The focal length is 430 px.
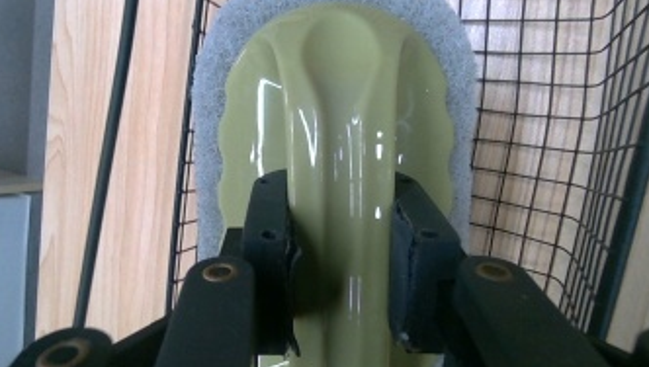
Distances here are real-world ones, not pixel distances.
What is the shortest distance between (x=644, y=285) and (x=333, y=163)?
161mm

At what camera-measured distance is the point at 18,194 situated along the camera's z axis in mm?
1171

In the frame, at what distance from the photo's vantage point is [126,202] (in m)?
0.293

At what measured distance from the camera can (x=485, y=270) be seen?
0.076 meters

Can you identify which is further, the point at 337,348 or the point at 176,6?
the point at 176,6

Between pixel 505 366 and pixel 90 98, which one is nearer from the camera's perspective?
pixel 505 366

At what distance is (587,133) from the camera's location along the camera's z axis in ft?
0.593

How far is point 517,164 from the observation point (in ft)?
0.630

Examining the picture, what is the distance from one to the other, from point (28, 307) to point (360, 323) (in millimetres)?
1514

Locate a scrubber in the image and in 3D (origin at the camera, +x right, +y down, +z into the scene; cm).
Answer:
[345,143], at (0.4, -0.8, 8.5)

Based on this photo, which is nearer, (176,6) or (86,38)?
(176,6)

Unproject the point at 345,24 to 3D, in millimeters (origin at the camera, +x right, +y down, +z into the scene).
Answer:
(4, -33, 87)

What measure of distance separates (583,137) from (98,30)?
307 millimetres

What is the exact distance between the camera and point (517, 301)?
0.219ft

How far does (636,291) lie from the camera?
0.179 m

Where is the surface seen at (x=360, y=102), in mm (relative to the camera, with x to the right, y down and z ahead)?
(7, -16, 85)

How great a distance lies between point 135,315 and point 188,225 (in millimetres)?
92

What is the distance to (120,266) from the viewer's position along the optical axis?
30.0 centimetres
